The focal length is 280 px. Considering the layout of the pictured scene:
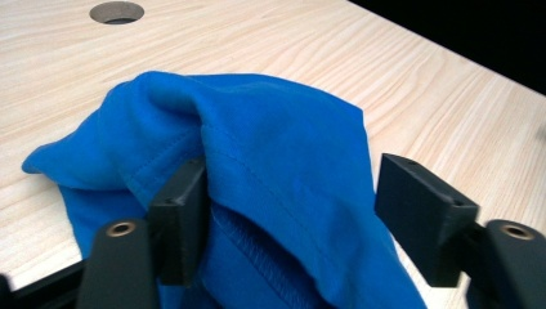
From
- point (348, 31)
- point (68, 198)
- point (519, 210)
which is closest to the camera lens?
point (68, 198)

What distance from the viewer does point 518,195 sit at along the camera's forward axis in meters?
0.192

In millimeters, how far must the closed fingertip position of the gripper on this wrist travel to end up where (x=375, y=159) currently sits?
103

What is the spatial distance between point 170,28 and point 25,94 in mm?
133

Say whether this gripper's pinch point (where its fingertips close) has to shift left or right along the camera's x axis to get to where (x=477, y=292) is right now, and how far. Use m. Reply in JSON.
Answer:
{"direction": "right", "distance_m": 0.037}

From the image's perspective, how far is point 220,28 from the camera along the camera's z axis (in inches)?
11.05

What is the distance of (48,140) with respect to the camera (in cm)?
17.2

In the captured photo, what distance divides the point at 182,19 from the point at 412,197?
0.934ft

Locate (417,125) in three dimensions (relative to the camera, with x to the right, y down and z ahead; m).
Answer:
(0.116, -0.023, 0.224)

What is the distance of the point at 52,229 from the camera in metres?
0.139

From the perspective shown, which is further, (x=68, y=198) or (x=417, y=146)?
(x=417, y=146)

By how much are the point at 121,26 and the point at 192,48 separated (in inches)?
2.97

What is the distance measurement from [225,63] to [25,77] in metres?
0.149

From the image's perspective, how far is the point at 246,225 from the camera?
0.080 m

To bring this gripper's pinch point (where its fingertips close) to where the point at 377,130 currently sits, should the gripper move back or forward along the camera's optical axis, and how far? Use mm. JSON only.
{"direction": "forward", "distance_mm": 101}

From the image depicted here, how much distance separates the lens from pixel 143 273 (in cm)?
5.0

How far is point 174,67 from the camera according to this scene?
233 mm

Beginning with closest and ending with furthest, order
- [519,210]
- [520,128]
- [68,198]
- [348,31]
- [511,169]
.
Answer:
1. [68,198]
2. [519,210]
3. [511,169]
4. [520,128]
5. [348,31]

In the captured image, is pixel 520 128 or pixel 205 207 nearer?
pixel 205 207

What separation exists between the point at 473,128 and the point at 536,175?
0.054m

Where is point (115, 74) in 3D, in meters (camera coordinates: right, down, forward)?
(-0.124, -0.064, 0.219)

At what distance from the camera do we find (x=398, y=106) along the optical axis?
0.237m

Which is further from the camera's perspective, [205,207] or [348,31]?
[348,31]

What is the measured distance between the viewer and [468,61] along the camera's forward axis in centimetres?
30.1

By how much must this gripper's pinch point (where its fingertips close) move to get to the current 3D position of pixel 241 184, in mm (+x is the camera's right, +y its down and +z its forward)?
(-19, 1, -33)

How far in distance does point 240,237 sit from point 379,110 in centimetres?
18.9

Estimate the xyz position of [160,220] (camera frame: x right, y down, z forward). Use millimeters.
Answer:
(-26, 15, 65)
